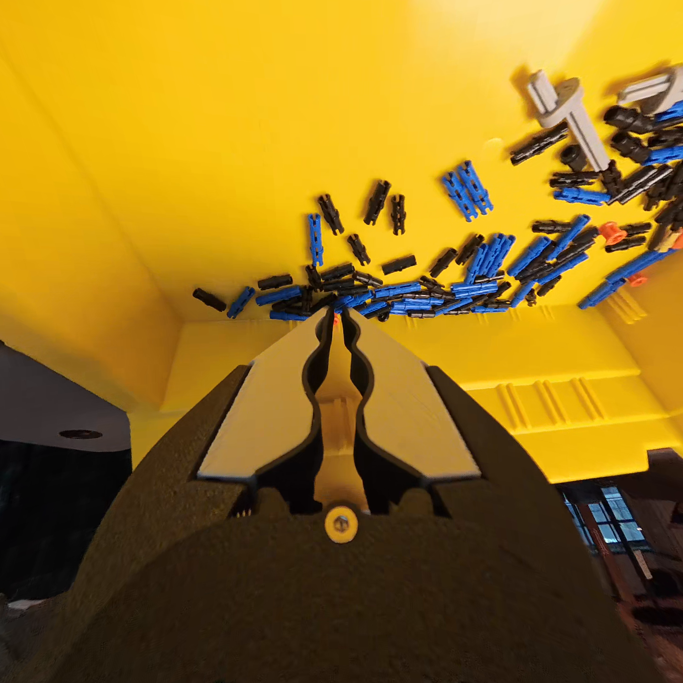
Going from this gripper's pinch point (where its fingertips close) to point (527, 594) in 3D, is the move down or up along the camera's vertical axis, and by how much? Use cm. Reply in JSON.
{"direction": "down", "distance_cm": 5.3}

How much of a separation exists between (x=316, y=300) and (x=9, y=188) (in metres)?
0.110

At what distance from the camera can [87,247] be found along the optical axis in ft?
0.297

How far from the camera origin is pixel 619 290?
6.90 inches

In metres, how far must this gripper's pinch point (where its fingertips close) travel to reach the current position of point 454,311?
0.072

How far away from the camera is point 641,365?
0.171 m

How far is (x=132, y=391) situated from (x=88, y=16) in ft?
0.360

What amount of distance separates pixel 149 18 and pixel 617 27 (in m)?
0.115

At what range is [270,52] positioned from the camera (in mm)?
71

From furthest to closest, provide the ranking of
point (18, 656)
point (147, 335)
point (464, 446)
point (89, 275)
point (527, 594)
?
point (18, 656)
point (147, 335)
point (89, 275)
point (464, 446)
point (527, 594)

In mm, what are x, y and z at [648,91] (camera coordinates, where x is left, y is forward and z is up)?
(-88, 82, 71)

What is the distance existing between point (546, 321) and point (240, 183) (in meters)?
0.190

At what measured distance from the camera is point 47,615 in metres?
0.178

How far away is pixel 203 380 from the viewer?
14.5cm

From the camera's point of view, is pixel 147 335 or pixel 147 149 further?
pixel 147 335

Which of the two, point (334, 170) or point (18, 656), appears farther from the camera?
point (18, 656)

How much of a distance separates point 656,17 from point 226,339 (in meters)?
0.184

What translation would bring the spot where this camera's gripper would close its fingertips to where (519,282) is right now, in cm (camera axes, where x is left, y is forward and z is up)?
(-9.7, 0.4, 1.8)

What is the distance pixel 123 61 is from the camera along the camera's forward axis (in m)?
0.069

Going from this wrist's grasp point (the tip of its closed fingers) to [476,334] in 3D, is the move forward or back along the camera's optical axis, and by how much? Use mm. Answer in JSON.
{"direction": "forward", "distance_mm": 21}

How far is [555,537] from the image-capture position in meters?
0.054

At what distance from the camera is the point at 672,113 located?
0.292 ft

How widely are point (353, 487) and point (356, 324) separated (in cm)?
7.3

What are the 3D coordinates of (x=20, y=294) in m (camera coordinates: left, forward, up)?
(0.080, 0.071, 0.012)

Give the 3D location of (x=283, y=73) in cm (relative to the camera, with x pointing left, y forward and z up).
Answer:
(1.5, 7.4, 7.0)

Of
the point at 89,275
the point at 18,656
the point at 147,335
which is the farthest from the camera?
the point at 18,656

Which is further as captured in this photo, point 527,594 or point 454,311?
point 454,311
